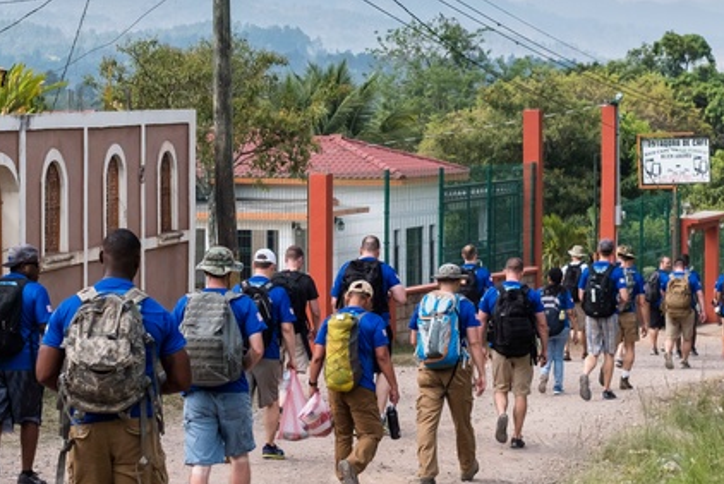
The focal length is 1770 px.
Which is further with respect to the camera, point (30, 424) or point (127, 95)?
point (127, 95)

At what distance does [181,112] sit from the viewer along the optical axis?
23129 mm

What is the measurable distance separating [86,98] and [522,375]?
5229 centimetres

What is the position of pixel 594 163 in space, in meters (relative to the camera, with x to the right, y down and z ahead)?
(7.16, -2.43, 55.34)

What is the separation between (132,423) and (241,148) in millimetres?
29168

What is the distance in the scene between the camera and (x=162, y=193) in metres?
22.9

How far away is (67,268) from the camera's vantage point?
63.1 ft

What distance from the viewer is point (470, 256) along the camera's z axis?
17845 mm

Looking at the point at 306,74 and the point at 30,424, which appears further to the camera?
the point at 306,74

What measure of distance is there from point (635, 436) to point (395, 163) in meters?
22.5

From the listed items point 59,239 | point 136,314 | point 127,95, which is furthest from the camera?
point 127,95

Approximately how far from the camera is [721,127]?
7795 centimetres

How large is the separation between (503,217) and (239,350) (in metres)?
20.7

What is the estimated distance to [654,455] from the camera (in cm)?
1385

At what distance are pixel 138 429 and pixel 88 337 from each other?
0.48m

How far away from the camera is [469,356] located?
1315 cm

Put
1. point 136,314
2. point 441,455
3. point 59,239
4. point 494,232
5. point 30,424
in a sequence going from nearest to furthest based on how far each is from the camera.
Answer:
point 136,314, point 30,424, point 441,455, point 59,239, point 494,232

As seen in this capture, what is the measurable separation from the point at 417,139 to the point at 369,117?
9.58 metres

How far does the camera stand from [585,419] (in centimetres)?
1761

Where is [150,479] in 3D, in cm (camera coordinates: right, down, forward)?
(-94, 105, 786)

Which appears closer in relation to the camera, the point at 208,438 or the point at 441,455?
the point at 208,438

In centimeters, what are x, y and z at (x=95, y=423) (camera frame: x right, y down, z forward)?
(-117, 80, 778)

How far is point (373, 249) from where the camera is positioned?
15.0 meters
